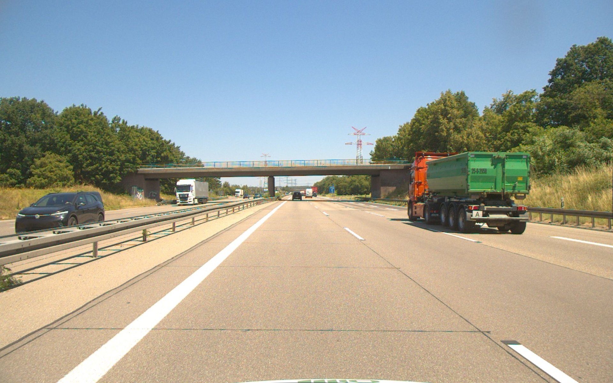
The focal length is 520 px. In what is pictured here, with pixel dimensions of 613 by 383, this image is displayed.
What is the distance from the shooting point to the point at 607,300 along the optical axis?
7.52m

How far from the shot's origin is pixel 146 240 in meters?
16.2

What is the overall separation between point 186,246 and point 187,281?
5795 millimetres

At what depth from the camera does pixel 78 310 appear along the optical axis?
665 centimetres

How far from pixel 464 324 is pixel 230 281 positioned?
165 inches

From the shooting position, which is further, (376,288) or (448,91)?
(448,91)

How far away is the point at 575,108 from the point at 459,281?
6918 cm

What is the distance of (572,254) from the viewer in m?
13.3

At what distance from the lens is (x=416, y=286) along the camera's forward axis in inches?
337

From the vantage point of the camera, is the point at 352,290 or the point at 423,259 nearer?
the point at 352,290

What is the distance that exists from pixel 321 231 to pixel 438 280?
1141cm

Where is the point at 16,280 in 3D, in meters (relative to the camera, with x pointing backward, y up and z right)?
(-8.44, -1.43, -4.83)

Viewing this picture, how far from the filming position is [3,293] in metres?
7.81

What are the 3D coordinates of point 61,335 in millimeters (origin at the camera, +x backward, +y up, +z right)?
(-5511, -1503, -2669)

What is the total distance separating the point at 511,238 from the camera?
59.4 feet

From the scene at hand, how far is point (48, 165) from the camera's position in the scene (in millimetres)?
78189

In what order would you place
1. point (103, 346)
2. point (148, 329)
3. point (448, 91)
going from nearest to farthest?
point (103, 346), point (148, 329), point (448, 91)

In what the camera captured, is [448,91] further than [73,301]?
Yes

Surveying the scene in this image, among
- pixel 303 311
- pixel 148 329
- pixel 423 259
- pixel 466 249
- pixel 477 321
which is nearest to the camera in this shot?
pixel 148 329

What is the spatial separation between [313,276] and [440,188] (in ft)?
55.4

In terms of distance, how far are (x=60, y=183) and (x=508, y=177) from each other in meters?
74.2

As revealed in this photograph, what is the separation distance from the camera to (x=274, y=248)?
1420cm

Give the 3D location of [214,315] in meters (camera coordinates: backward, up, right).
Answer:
(-6.34, -1.49, -1.19)
